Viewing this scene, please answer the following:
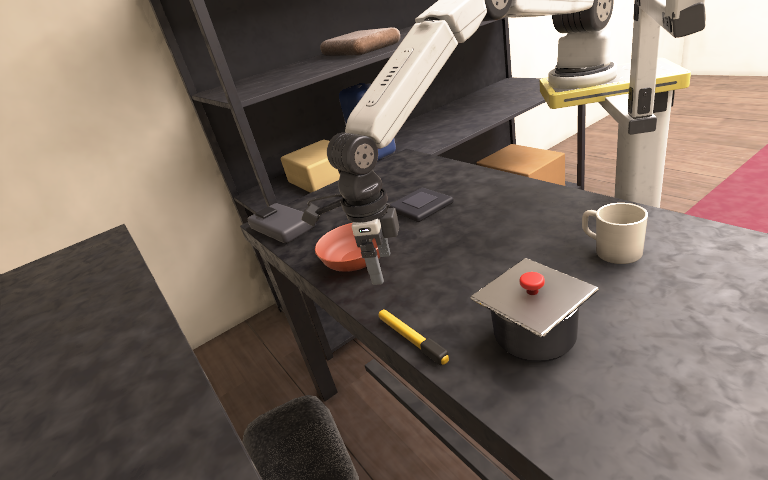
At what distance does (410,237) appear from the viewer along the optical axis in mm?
1085

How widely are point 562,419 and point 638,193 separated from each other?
669 millimetres

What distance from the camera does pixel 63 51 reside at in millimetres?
1512

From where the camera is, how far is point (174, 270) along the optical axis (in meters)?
1.949

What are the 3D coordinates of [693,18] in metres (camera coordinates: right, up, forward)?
(0.326, 0.233, 0.473)

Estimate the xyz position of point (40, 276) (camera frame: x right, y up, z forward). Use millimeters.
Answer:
(-801, -85, 1046)

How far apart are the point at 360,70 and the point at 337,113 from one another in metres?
0.229

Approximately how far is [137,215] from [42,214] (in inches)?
11.93

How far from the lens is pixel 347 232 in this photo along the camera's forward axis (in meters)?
1.092

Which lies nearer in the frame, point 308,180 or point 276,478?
point 276,478

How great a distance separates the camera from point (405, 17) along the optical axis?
215.5 cm

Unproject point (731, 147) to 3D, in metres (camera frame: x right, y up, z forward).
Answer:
(2.096, 0.558, 2.705)

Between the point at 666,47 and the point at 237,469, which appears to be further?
the point at 666,47

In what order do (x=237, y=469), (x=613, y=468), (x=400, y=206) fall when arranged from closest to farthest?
(x=237, y=469)
(x=613, y=468)
(x=400, y=206)

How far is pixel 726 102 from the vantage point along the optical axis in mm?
3307

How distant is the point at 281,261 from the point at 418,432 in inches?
30.56

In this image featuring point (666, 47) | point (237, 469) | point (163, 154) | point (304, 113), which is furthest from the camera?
point (666, 47)

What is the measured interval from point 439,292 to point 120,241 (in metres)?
0.816

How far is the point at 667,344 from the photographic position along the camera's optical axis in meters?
0.663

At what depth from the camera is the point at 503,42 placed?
2578 millimetres

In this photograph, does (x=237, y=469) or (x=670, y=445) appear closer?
(x=237, y=469)

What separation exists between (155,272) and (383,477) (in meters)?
1.252

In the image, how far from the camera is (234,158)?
6.168ft
